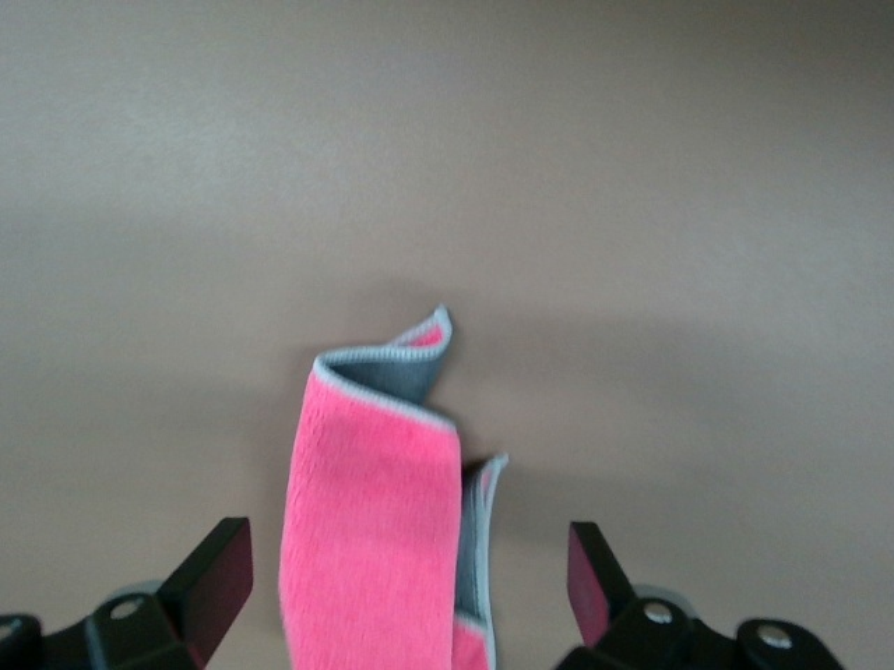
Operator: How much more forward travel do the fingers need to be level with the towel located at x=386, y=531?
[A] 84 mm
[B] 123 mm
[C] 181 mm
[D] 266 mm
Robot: [A]
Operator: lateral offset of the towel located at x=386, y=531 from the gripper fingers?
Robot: Left by 18 mm.
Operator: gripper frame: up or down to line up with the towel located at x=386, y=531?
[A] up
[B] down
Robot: [B]
